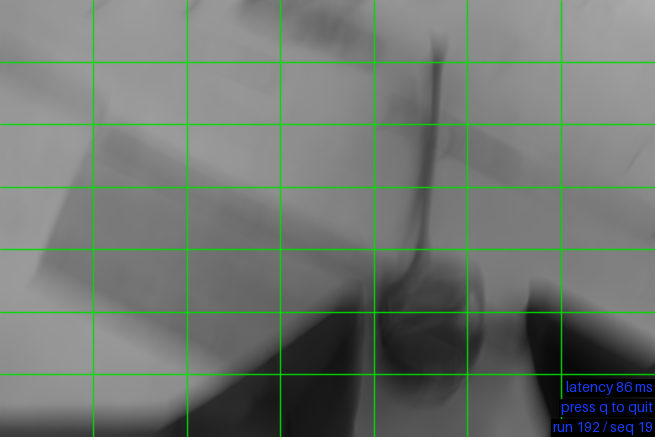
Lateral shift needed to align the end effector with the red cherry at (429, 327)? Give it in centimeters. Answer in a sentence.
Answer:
My estimate is 0.5 centimeters to the left.
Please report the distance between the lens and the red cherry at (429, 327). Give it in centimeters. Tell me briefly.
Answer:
10.0 centimeters from the camera.
